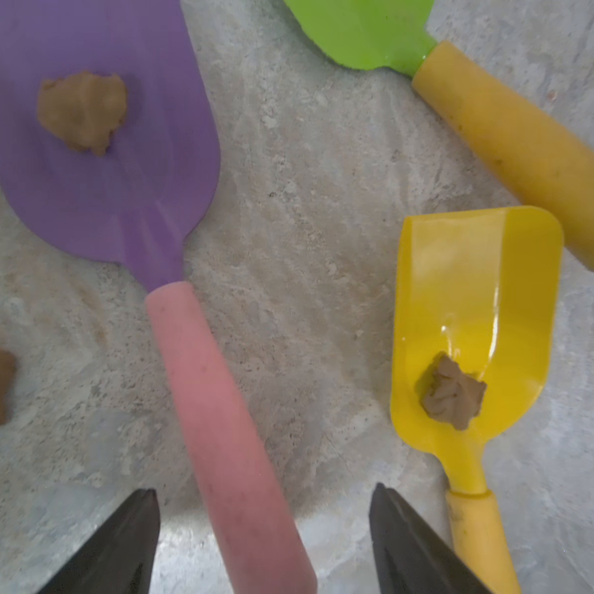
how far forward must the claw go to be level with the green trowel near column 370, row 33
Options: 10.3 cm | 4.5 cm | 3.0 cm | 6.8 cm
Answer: 10.3 cm
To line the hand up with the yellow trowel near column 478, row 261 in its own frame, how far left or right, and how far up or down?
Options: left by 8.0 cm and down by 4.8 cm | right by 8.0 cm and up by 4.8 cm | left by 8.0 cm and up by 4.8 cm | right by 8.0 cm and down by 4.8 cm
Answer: right by 8.0 cm and up by 4.8 cm
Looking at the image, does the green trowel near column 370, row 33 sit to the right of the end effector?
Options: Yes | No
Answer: Yes
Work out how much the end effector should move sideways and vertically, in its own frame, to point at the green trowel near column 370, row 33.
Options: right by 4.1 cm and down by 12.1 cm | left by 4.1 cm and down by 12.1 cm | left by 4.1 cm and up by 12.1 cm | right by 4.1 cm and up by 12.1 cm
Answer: right by 4.1 cm and up by 12.1 cm
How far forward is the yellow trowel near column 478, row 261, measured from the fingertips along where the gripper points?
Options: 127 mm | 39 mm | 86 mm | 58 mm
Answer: 58 mm
